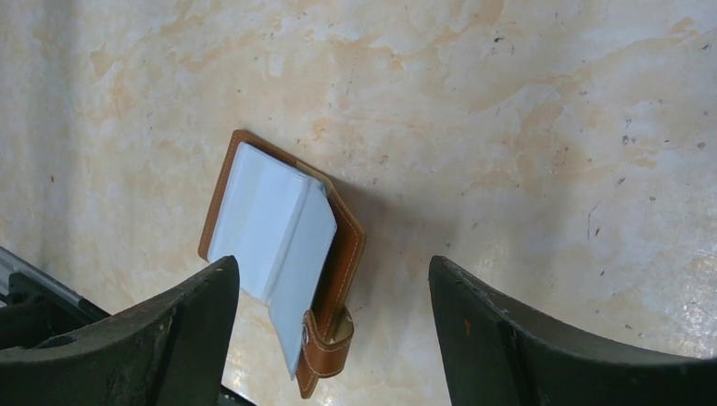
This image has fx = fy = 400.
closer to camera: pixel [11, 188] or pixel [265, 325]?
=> pixel [265, 325]
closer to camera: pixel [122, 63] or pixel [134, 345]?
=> pixel [134, 345]
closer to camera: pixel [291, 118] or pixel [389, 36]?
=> pixel [389, 36]
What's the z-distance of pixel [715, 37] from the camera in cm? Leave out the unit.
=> 15.8
